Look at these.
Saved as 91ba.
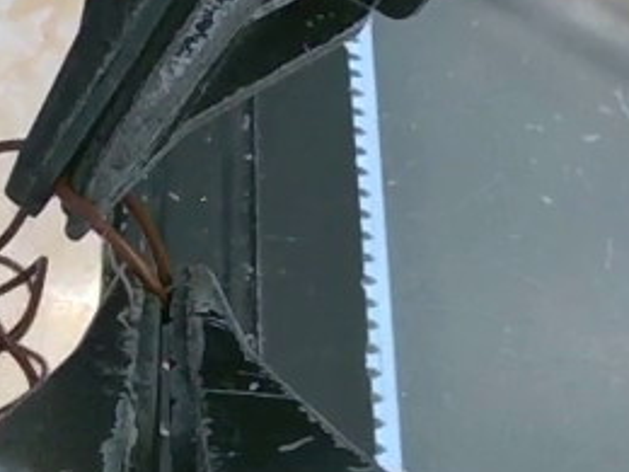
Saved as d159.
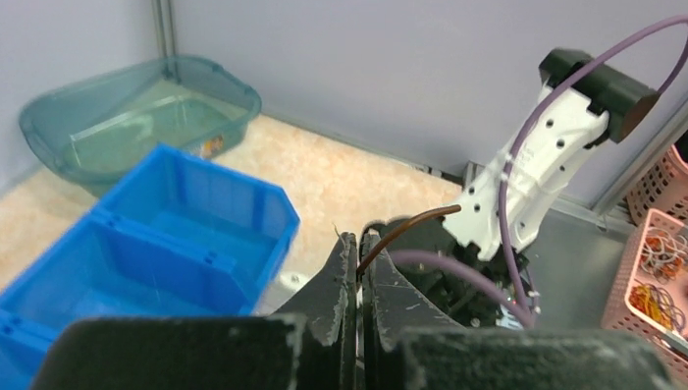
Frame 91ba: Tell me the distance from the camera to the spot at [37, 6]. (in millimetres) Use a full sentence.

From where the picture was taken, the spot at [37, 6] is about 475 millimeters away.

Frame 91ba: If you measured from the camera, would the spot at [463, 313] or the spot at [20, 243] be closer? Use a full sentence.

Weighing the spot at [463, 313] against the spot at [20, 243] for camera distance, the nearer is the spot at [20, 243].

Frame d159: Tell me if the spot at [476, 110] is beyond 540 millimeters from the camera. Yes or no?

Yes.

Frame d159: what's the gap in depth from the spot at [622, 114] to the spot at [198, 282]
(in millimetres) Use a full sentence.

The range offset of the spot at [198, 282] beyond the spot at [622, 114] is 200 millimeters.

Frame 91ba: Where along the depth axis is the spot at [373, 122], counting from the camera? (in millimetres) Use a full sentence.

Measured from the camera, the spot at [373, 122] is 528 millimeters away.

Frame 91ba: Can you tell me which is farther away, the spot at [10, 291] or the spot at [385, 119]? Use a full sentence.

Measured from the camera, the farther of the spot at [10, 291] and the spot at [385, 119] is the spot at [385, 119].

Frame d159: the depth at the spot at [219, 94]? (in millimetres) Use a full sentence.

The range from the camera to the spot at [219, 94] is 912 millimeters.

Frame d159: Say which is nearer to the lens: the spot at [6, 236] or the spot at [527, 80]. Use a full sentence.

Looking at the spot at [6, 236] and the spot at [527, 80], what sits nearer the lens is the spot at [6, 236].

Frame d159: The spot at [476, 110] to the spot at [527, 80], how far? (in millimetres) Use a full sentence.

The estimated distance from the spot at [527, 80] to the spot at [476, 110] is 112 millimeters.

